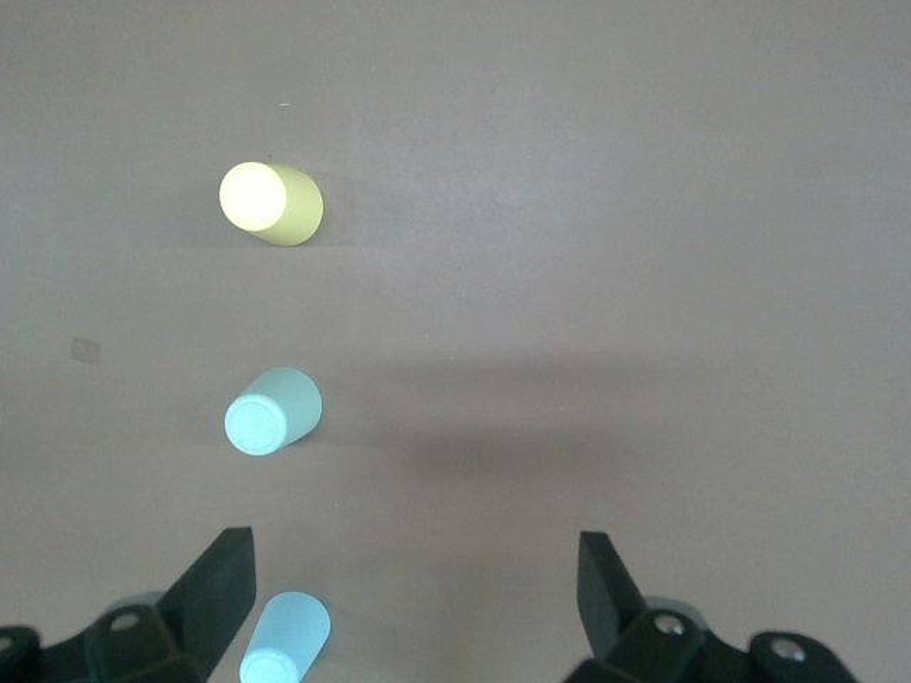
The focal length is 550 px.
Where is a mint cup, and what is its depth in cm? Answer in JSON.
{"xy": [272, 410], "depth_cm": 48.0}
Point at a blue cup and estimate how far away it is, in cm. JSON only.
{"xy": [286, 642], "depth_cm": 50.4}
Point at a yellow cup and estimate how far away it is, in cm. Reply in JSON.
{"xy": [272, 204], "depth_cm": 44.3}
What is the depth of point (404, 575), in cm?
58.6
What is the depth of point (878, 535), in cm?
56.2
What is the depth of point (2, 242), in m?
0.551
